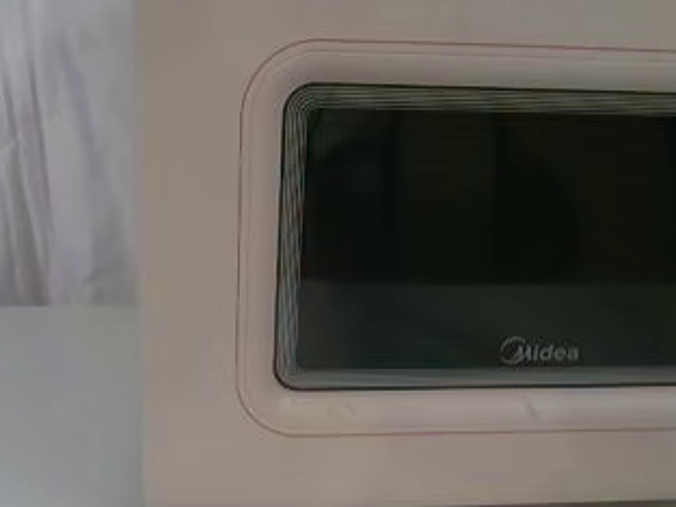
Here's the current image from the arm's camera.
> What distance separates point [83, 177] from the camera?
about 64.2 centimetres
> Estimate depth: point [102, 128].
about 63.4 centimetres
> How far does point [290, 400] lie from the point of view of this shot?
about 34.5 centimetres
> From this vantage point, how far off is point [528, 495]?
about 38.2 centimetres
> need distance point [290, 400] to point [504, 1]
about 17.0 centimetres
> Estimate the true distance between point [273, 272] and point [528, 495].
about 15.9 centimetres
